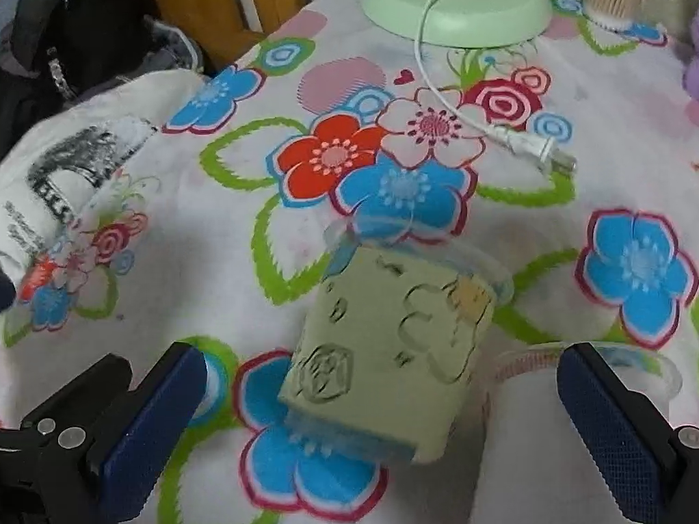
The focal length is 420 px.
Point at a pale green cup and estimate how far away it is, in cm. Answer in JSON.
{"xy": [392, 356], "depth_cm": 12.0}
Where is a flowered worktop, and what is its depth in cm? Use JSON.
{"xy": [624, 143], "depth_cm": 24.1}
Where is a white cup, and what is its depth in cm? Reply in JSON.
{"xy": [542, 499], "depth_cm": 9.9}
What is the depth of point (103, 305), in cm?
20.2
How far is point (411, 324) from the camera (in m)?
0.122
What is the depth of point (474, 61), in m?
0.290
